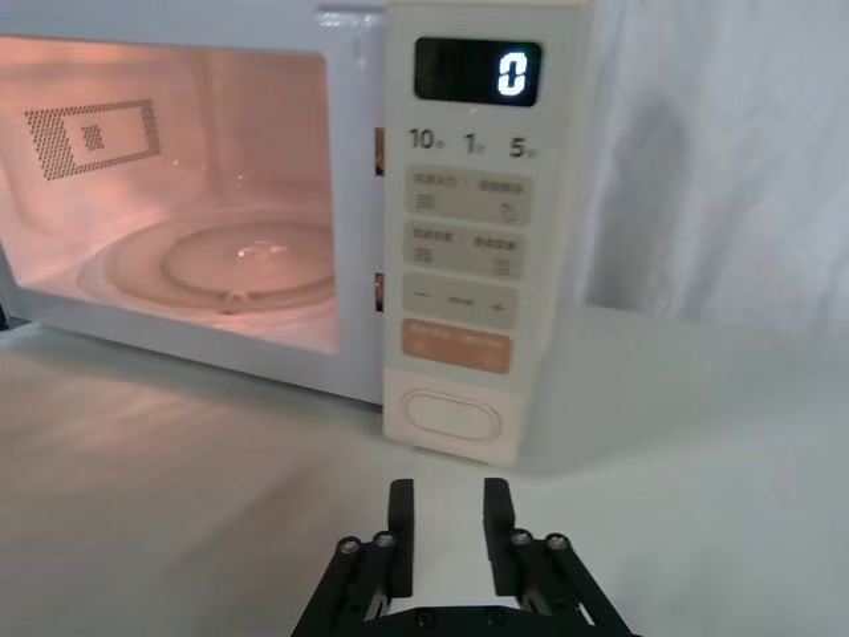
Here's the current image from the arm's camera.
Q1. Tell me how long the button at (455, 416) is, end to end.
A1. Approximately 5.6 centimeters.

